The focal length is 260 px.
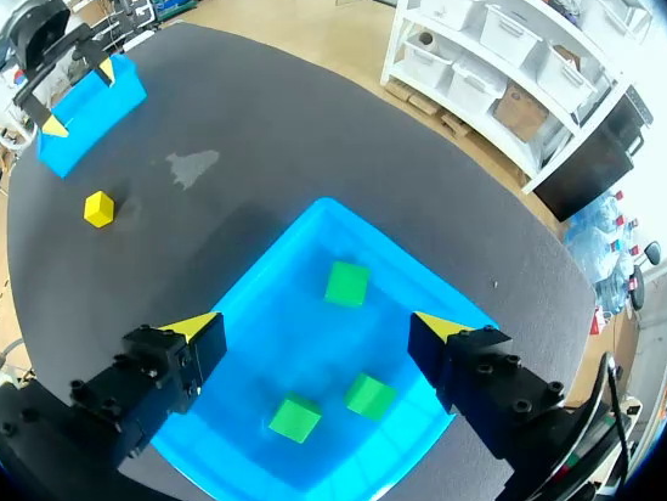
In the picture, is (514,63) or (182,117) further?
(514,63)

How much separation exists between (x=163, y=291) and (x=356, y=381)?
199 millimetres

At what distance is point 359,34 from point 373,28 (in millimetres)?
242

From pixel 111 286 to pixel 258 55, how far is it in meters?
0.428

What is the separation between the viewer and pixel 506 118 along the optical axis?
1055 mm

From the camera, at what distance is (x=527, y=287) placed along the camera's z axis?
0.777 feet

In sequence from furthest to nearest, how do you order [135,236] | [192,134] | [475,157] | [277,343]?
[475,157], [192,134], [135,236], [277,343]

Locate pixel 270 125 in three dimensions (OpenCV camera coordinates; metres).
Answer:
(-0.078, -0.154, 0.285)

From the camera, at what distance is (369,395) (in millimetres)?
167

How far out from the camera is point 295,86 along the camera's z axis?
312mm

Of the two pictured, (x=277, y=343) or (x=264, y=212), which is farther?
(x=264, y=212)

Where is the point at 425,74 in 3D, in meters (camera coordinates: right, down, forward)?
(0.524, -0.959, 1.113)

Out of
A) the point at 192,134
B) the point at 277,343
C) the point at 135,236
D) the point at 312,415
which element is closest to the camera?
the point at 312,415

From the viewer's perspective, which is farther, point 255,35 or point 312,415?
point 255,35

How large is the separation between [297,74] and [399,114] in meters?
0.169

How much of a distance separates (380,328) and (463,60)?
4.653 ft

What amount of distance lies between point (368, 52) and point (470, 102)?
901mm

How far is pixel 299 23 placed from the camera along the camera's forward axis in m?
1.554

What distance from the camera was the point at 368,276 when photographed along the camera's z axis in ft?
0.728

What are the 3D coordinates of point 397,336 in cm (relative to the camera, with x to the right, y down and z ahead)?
(5.7, 7.7, 21.4)

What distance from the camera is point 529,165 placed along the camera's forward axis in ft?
3.465

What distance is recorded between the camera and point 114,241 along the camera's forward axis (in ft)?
0.739

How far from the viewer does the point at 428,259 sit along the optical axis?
243mm
